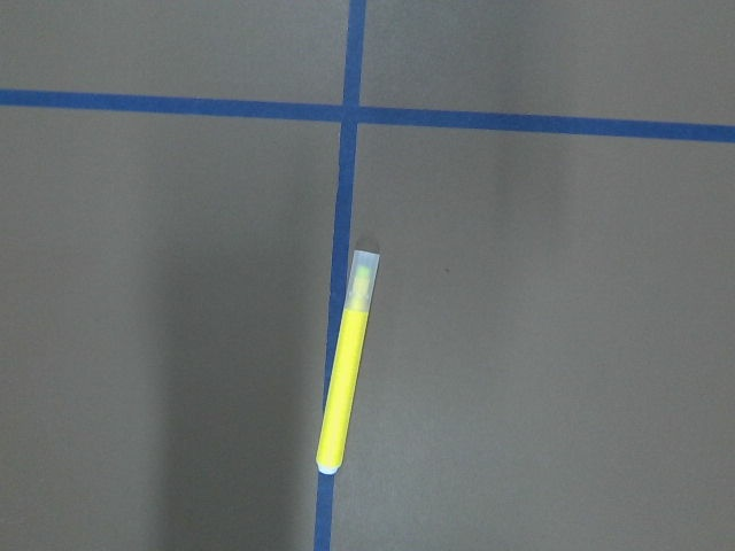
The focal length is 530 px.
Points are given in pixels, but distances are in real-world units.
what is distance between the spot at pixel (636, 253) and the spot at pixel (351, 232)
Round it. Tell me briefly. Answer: Just about 17 cm.
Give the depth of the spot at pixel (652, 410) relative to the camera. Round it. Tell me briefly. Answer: About 32 cm from the camera.
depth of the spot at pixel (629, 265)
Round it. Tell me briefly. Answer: Roughly 32 cm.
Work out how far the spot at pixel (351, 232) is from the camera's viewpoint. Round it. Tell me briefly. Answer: Depth: 33 cm.
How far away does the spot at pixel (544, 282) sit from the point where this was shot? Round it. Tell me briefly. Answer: Looks like 32 cm.
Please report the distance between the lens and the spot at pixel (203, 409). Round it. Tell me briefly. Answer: 33 cm, roughly.
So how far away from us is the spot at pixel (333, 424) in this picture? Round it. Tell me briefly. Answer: 32 cm, roughly.
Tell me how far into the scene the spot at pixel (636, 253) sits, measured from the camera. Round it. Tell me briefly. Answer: I'd estimate 32 cm.
